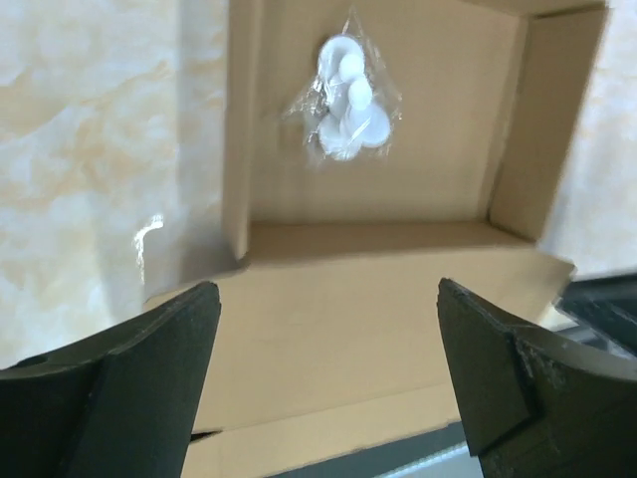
Depth estimate for the surface at (370, 309), please. (Unit: cm) Return JSON.
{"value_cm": 29.6}

Of the surface at (157, 45) and the surface at (416, 222), which lies nearer to the camera? Return JSON.
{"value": "surface at (157, 45)"}

What is the distance between the surface at (370, 309) and the surface at (529, 388), measured point to point (cm)? Return JSON.
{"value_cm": 21.7}

camera to the surface at (255, 51) distance pls
(Unit: cm) Return JSON.
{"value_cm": 19.5}

